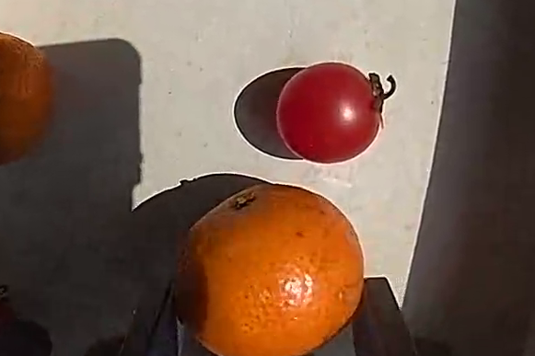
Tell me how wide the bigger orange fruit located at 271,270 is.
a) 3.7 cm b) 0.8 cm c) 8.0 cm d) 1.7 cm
a)
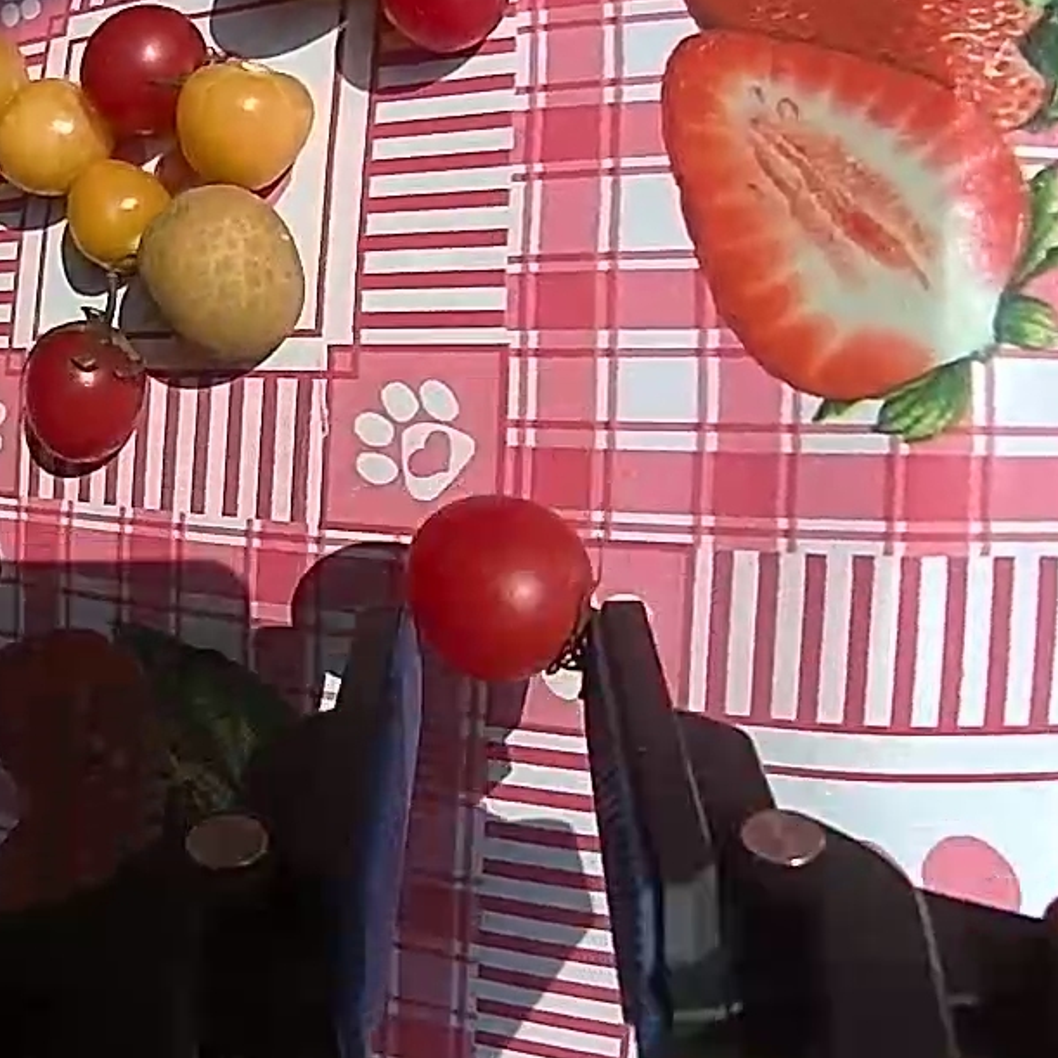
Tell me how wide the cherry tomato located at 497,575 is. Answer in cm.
2.1 cm
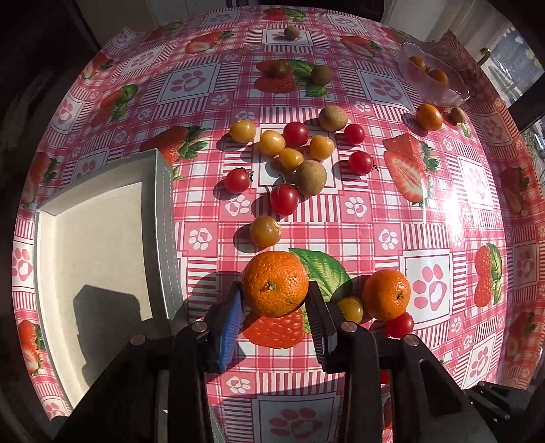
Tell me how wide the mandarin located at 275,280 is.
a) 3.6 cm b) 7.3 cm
a)
